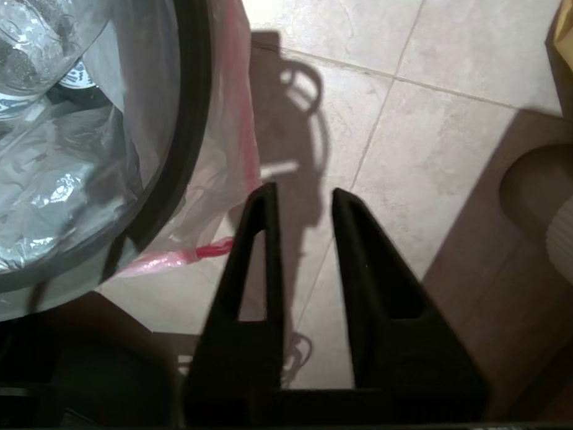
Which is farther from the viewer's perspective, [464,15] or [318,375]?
[318,375]

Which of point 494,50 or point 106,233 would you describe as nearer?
point 106,233

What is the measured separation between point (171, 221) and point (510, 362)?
836 mm

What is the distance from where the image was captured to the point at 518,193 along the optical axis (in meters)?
0.534

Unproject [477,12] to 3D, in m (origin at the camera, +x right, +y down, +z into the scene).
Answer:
(0.204, -0.217, 0.429)

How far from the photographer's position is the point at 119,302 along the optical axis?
563 mm

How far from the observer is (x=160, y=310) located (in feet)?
1.923

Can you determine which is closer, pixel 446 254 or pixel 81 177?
pixel 81 177

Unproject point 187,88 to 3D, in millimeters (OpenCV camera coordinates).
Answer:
(-41, -52, 161)

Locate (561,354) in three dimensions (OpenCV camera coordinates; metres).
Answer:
(0.550, 0.279, 0.811)

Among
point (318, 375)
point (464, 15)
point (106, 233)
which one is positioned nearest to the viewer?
point (106, 233)

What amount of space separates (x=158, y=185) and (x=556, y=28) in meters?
0.494

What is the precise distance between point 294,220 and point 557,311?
55.6 cm

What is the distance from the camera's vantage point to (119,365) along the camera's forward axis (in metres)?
0.541

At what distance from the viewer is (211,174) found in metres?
0.201

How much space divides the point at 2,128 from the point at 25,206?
7.7 cm

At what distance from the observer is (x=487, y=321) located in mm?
725

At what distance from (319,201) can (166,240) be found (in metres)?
0.338

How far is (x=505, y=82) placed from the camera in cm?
48.1

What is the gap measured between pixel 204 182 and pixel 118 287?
0.420m

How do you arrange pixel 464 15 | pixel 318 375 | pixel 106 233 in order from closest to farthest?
pixel 106 233 < pixel 464 15 < pixel 318 375

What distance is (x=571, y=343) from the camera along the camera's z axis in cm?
79.7

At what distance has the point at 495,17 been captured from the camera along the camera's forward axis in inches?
17.16
